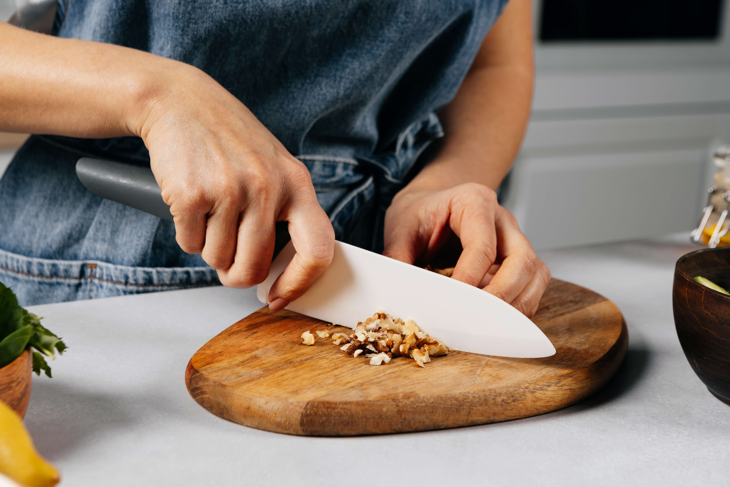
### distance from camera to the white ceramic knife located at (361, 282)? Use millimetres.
About 517 mm.

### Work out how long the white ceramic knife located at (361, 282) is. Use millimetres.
About 285 mm.

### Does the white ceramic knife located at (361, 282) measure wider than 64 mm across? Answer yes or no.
No.

